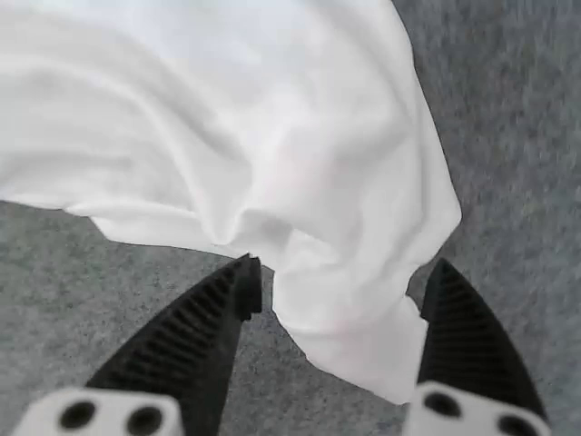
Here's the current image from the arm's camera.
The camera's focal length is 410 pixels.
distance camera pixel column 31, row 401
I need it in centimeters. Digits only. 20.8
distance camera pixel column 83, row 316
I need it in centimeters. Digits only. 20.4
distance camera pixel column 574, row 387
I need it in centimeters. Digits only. 23.9
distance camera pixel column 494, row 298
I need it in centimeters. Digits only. 22.5
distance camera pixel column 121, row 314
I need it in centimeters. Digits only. 20.5
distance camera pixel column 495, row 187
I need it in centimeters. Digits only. 21.3
